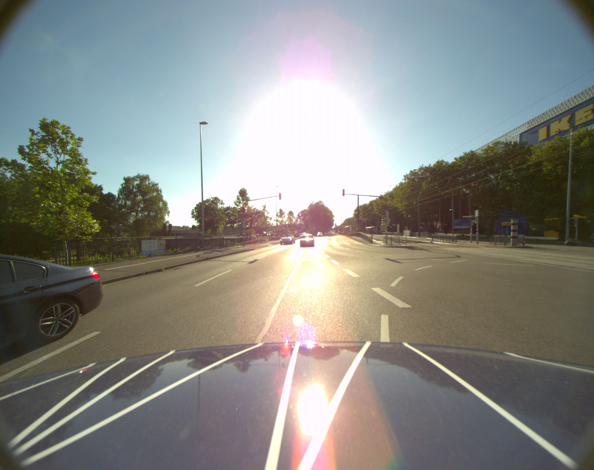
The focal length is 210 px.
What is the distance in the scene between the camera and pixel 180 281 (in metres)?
7.89

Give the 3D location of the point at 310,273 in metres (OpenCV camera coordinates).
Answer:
(0.51, 1.52, 8.79)

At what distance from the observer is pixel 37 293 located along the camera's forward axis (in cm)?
310

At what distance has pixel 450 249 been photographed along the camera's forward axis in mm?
17874

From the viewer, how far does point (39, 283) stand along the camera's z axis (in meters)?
3.30

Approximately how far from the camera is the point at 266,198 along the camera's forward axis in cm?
2569

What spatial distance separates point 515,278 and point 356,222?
3822cm

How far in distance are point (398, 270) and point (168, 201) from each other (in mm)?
54467

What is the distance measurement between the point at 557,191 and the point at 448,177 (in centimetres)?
2031

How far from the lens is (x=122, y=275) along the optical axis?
27.8 feet

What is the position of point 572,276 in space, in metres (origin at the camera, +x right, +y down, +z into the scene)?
(9.39, 1.34, 7.15)

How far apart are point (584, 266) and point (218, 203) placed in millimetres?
68448

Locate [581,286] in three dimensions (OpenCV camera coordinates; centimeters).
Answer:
(803, 140, 591)

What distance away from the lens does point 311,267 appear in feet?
33.1

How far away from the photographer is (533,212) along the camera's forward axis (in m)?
33.1

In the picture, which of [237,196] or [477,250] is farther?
[237,196]

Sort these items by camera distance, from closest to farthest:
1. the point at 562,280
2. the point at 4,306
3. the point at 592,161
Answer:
the point at 4,306, the point at 562,280, the point at 592,161

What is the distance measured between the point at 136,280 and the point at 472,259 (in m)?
16.6

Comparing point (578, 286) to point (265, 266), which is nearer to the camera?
point (578, 286)

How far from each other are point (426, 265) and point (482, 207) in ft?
150

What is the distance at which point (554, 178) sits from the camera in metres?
31.0

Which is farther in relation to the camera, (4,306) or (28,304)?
(28,304)

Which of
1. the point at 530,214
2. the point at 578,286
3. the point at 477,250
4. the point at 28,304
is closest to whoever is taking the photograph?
the point at 28,304
